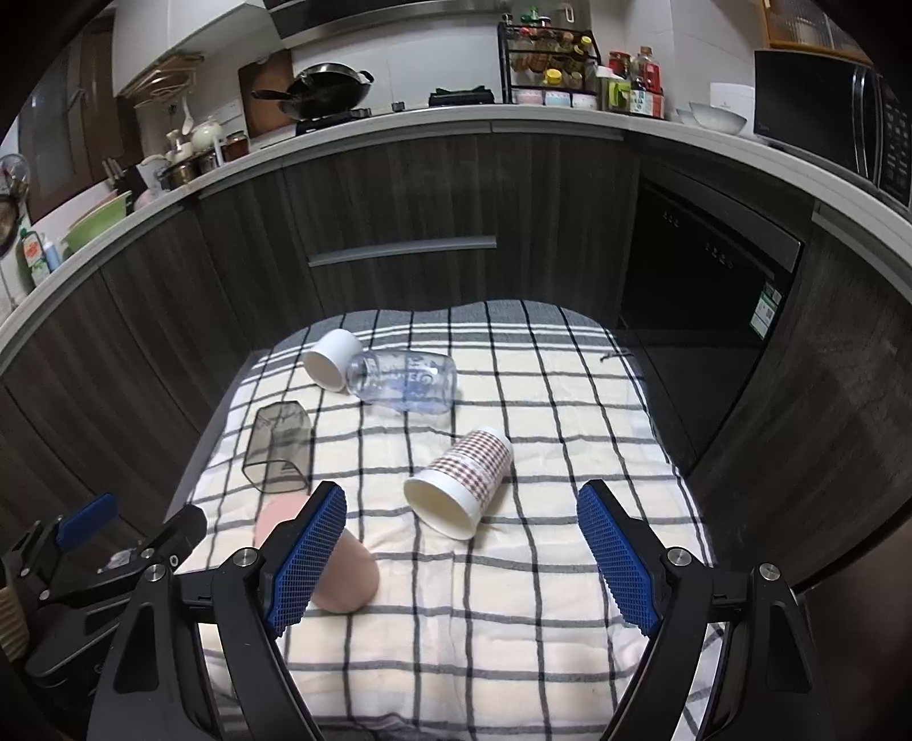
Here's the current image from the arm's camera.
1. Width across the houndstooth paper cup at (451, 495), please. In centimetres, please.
I'd say 5.8 cm.
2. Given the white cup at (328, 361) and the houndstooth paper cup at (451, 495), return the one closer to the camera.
The nearer one is the houndstooth paper cup.
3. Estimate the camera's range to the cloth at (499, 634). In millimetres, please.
It's about 235 mm away.
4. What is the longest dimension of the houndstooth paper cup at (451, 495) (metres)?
I'd guess 0.105 m.
